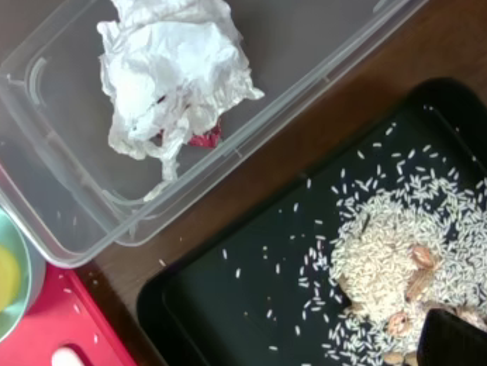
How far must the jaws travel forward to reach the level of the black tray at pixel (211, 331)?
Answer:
Approx. 193 millimetres.
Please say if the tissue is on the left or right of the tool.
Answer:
I'm going with left.
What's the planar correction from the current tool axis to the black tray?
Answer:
8 millimetres right and 193 millimetres down, then it's aligned.
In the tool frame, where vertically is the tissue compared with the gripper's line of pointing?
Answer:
Should be 3 millimetres up.
